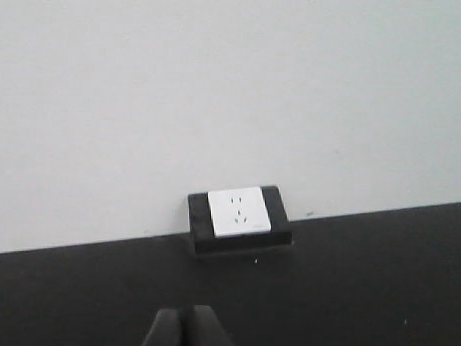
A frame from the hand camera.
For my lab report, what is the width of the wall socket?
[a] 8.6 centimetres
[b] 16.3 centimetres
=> a
